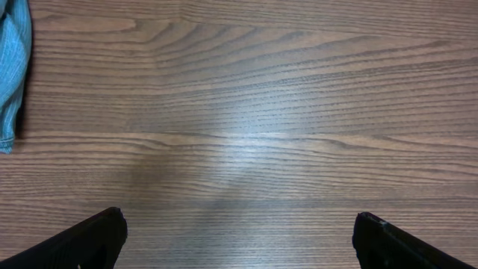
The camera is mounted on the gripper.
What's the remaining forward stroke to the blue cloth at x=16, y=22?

7.1 inches

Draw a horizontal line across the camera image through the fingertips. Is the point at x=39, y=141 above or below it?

above

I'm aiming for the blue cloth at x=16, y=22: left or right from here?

left

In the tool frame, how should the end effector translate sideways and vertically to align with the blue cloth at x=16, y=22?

left: 8.4 inches, then up: 2.6 inches

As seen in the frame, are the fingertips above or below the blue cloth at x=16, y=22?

below

